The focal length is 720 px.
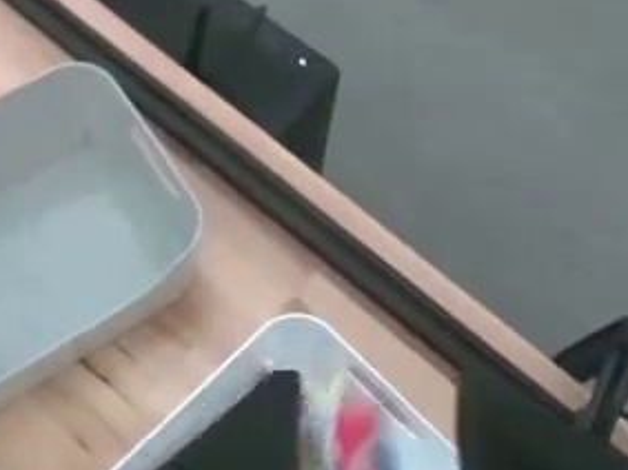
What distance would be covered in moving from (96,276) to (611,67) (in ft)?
4.965

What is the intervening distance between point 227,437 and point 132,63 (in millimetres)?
452

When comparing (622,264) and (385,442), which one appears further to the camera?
(622,264)

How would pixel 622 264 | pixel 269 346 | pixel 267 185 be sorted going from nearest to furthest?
pixel 269 346
pixel 267 185
pixel 622 264

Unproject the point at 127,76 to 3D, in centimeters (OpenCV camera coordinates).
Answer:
(-12.8, -10.8, 49.8)

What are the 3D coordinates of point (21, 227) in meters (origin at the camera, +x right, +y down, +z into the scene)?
(-0.187, -0.005, 0.457)

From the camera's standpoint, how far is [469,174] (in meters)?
1.515

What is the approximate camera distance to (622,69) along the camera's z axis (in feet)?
5.437

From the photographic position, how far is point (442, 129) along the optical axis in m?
1.552

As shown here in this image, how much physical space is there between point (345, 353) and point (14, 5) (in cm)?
35.4

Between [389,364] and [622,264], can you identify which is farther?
[622,264]

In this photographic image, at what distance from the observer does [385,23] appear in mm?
1647

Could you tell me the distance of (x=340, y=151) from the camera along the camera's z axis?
1508 millimetres

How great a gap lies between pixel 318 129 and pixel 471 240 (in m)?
0.574

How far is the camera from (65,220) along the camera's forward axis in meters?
0.461

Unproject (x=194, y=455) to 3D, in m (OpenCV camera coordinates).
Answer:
(-0.013, 0.023, 0.074)

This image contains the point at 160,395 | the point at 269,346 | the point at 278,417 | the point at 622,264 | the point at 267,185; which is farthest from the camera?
the point at 622,264

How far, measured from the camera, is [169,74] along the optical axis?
0.507 meters

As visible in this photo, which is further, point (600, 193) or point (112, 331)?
point (600, 193)

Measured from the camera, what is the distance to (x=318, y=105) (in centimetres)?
94.8

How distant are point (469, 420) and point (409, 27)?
5.379 feet

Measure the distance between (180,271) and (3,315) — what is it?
0.125 meters

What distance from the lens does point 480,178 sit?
1.513m
